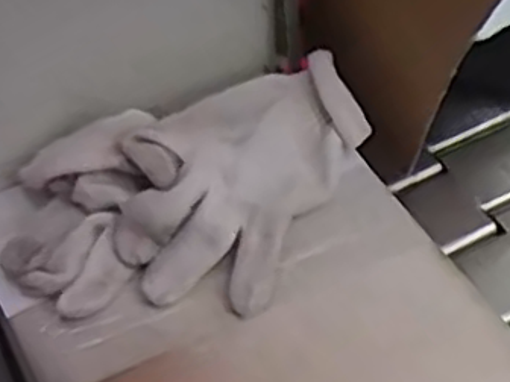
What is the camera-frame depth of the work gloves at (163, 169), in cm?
52.8
